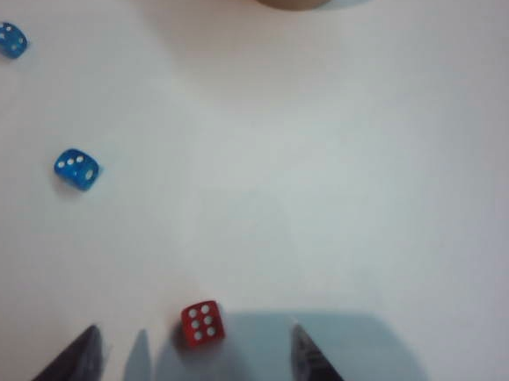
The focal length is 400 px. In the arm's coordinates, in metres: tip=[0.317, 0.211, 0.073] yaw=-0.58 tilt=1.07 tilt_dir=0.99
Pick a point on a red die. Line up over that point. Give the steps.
Red die: at (201, 319)
Spot straight below the gripper: (202, 339)
Gap right in the picture ≈ 0.000 m
Gap up in the picture ≈ 0.006 m
Picture right, in the arm's axes = (cos(yaw), sin(yaw)) = (cos(-0.58), sin(-0.58)) = (0.836, -0.548)
Picture up, in the arm's axes = (-sin(yaw), cos(yaw)) = (0.548, 0.836)
Move = gap right · picture right + gap up · picture up = 0.000 · (0.836, -0.548) + 0.006 · (0.548, 0.836) = (0.003, 0.005) m
New position = tip + move = (0.317, 0.211) + (0.003, 0.005) = (0.320, 0.216) m
Distance to move = √(0.003² + 0.005²) = 0.006 m
Lined up to begin with (within 0.02 m)? 0.006 < 0.02, so yes
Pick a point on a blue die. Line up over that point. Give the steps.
Blue die: at (76, 168)
Spot straight below the gripper: (202, 339)
Gap right in the picture ≈ -0.051 m
Gap up in the picture ≈ 0.058 m
Picture right, in the arm's axes = (cos(yaw), sin(yaw)) = (cos(-0.58), sin(-0.58)) = (0.836, -0.548)
Picture up, in the arm's axes = (-sin(yaw), cos(yaw)) = (0.548, 0.836)
Move = gap right · picture right + gap up · picture up = -0.051 · (0.836, -0.548) + 0.058 · (0.548, 0.836) = (-0.011, 0.076) m
New position = tip + move = (0.317, 0.211) + (-0.011, 0.076) = (0.306, 0.287) m
Distance to move = √((-0.011)² + 0.076²) = 0.077 m
Lined up to begin with (within 0.02 m)? 0.077 ≥ 0.02, so no
